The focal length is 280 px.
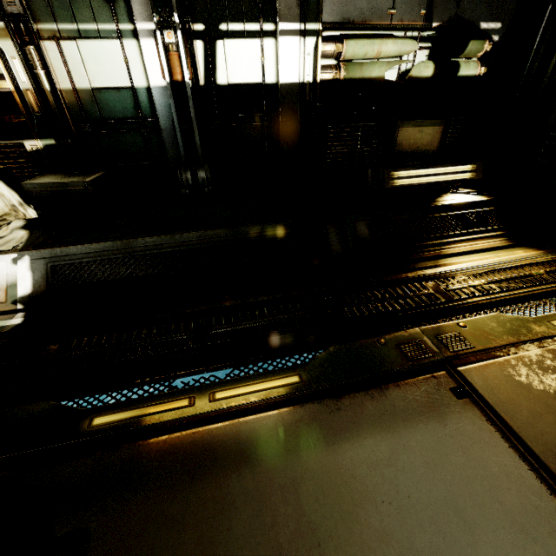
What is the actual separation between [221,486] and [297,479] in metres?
0.41

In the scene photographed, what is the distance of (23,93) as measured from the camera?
11.6ft

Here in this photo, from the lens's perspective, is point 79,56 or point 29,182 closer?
point 29,182

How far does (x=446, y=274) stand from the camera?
3.05 meters

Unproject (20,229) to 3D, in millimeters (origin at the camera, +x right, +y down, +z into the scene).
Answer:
(-2993, -560, 3230)

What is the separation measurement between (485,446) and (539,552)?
0.45m

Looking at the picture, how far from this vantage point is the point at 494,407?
181 centimetres

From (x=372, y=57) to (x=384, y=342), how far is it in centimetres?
439

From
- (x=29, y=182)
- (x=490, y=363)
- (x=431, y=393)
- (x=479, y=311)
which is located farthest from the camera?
(x=29, y=182)

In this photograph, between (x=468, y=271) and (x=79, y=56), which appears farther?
(x=79, y=56)

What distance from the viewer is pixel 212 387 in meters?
1.95

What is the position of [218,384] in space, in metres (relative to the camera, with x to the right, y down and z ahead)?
(-0.42, 0.75, 1.97)

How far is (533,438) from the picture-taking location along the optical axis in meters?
1.65

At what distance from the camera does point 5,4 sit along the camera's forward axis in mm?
3148

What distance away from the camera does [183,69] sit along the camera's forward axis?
361 centimetres

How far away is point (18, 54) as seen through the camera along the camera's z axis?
3354 millimetres

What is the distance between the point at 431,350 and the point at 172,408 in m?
1.94

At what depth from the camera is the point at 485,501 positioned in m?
1.41

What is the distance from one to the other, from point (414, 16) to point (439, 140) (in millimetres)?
1811

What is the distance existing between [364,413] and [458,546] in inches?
27.2

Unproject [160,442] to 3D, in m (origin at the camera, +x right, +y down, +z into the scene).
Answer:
(-0.72, 1.00, 1.69)

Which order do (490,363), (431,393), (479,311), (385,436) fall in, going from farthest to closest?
(479,311) > (490,363) > (431,393) > (385,436)
